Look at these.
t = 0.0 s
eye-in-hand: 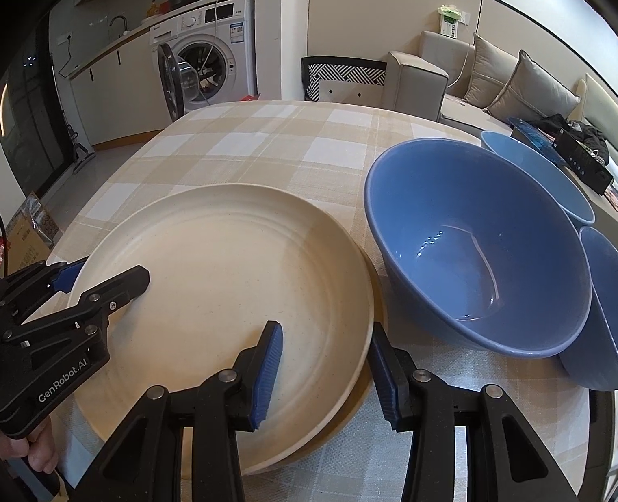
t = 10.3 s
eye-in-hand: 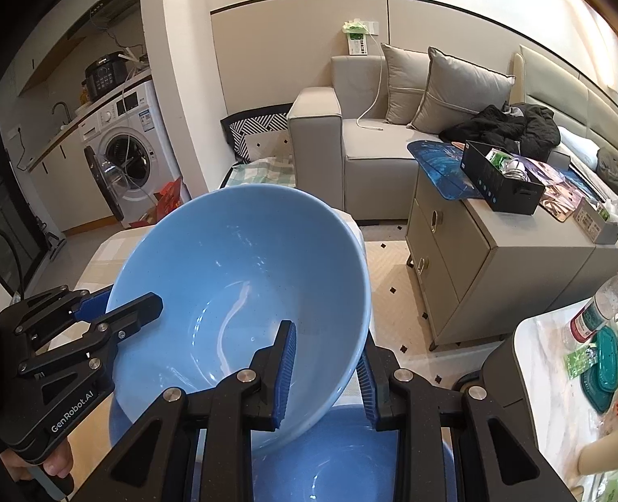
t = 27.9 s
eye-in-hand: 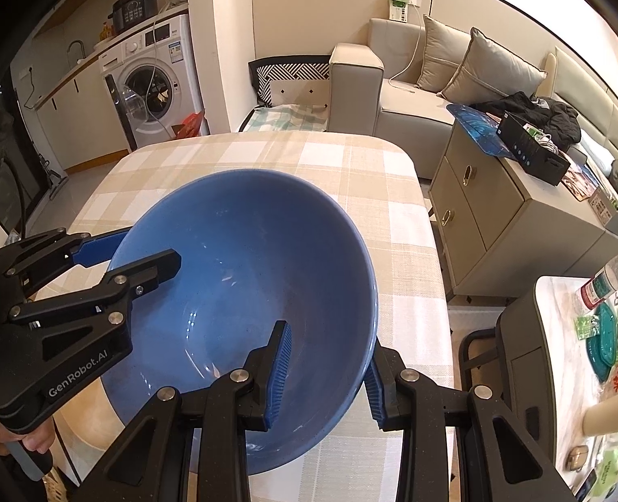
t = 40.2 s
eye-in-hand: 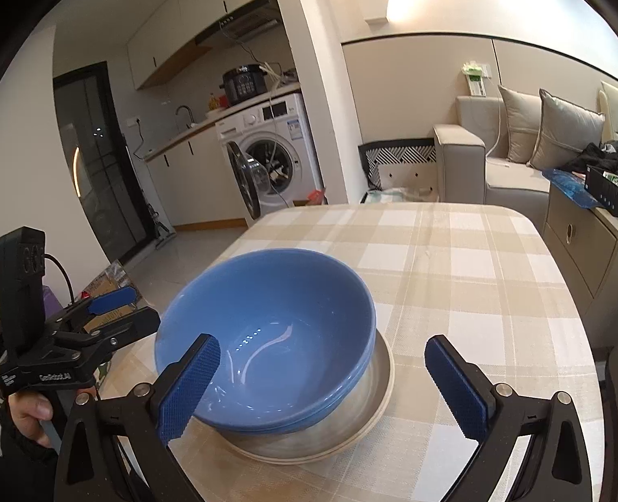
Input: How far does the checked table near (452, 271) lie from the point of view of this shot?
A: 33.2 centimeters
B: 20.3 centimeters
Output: A
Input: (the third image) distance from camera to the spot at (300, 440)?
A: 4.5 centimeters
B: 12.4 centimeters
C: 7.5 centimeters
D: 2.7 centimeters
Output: C
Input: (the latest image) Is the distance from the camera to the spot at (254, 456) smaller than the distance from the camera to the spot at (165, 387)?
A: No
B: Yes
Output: A
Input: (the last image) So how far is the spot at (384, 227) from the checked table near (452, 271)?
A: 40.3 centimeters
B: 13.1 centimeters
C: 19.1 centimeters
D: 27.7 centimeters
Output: C
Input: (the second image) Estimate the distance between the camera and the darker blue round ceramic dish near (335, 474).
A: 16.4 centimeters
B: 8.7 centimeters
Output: A
